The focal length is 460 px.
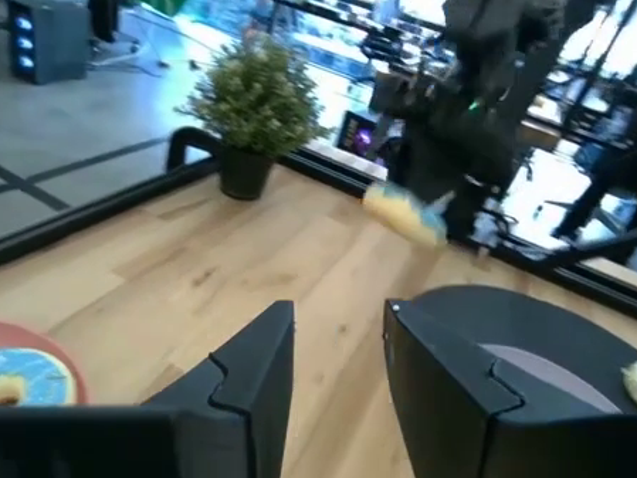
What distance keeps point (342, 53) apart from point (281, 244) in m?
3.715

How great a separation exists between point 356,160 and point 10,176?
2036 mm

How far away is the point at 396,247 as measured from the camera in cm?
67.0

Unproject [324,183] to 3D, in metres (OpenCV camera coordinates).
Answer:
(0.009, -0.096, 0.800)

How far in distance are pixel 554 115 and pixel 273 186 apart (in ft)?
5.422

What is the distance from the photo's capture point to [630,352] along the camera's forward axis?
1.934ft

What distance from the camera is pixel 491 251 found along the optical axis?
2.399 feet

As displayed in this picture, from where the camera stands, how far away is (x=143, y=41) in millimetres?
4534

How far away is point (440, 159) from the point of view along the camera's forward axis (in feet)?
1.437

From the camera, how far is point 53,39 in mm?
3314

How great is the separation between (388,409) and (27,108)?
3.317m

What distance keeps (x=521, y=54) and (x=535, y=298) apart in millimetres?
336

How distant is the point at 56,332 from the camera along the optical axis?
37.5cm

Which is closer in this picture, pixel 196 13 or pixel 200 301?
pixel 200 301

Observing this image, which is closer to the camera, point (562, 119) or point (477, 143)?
point (477, 143)

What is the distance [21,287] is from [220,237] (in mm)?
224

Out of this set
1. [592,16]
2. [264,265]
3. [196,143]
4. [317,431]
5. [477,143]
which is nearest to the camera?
[317,431]

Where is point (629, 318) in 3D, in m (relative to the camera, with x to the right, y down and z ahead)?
(0.448, 0.115, 0.674)

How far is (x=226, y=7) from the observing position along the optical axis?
424.2cm

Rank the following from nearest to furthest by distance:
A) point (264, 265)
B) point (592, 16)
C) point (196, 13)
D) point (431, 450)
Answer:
1. point (431, 450)
2. point (264, 265)
3. point (592, 16)
4. point (196, 13)

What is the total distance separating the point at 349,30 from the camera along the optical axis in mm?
3853

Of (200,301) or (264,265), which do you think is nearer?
(200,301)

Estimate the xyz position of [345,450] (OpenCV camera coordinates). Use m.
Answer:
(0.021, 0.166, 0.359)
